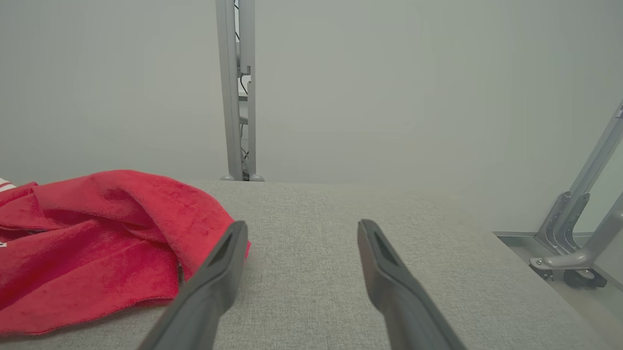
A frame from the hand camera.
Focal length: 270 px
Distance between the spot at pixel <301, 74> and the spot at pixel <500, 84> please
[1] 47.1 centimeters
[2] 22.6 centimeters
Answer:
[1]
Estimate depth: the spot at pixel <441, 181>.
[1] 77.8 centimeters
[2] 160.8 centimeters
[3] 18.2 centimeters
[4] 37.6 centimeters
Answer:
[1]
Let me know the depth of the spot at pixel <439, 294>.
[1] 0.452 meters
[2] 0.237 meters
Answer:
[2]
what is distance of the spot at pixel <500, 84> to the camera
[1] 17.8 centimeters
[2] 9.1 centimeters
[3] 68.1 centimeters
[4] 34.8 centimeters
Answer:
[3]
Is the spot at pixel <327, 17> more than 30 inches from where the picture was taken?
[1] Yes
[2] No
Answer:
[2]
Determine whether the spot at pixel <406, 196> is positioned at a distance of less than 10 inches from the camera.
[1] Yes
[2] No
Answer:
[2]
